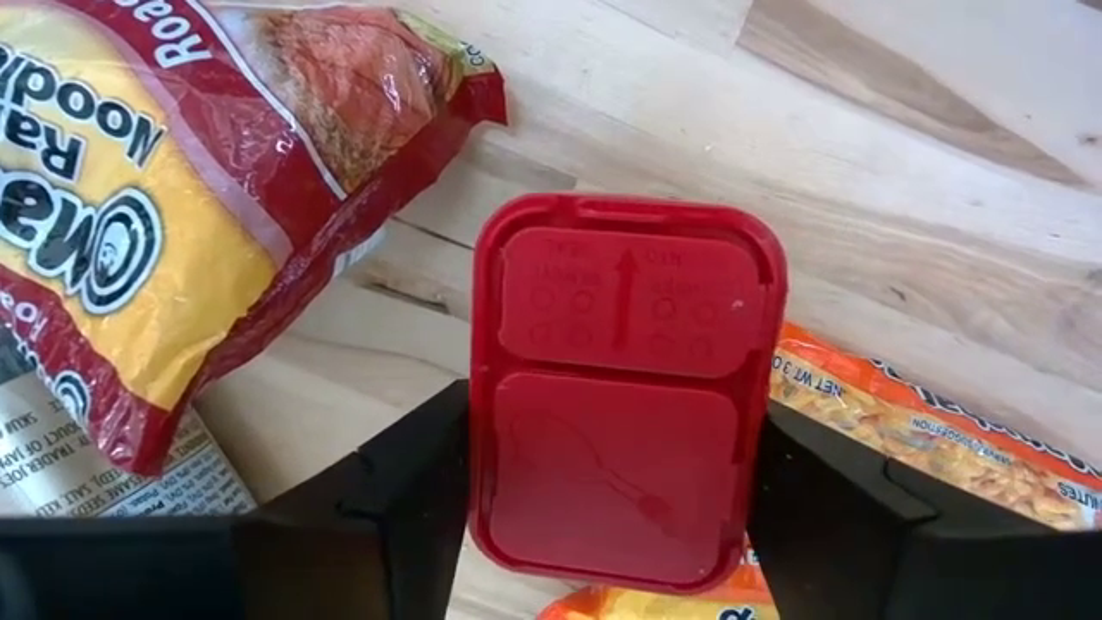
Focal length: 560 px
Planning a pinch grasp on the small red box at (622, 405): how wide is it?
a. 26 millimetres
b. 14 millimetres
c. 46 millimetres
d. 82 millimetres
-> c
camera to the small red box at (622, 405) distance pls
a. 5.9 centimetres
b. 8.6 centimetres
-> b
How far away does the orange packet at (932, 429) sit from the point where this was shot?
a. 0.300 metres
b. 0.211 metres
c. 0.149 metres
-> c
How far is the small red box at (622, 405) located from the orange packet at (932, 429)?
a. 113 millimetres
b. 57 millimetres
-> a
